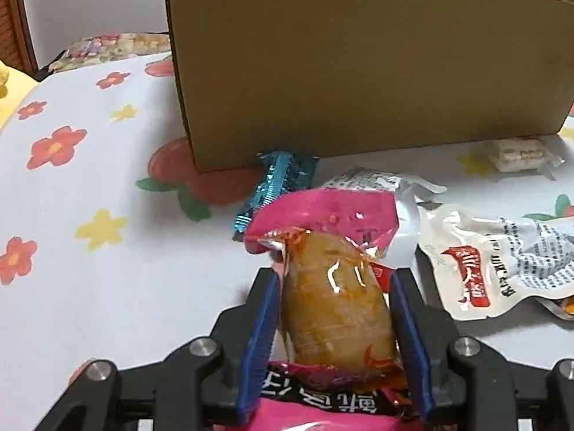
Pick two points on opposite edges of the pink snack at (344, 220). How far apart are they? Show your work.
Actual span ≈ 5.5 cm
Edge pixels: (251, 220), (398, 220)
Apparent span = 398 − 251 = 147 px
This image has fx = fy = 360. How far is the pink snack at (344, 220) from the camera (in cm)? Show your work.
Depth = focal length × actual span / apparent span = 360 × 5.5 / 147 = 13.5 cm
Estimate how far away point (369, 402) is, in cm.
9.0
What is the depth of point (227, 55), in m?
0.159
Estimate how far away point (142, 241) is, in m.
0.166
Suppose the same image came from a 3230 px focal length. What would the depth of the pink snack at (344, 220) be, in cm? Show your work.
Depth = focal length × actual span / apparent span = 3230 × 5.5 / 147 = 120.9 cm
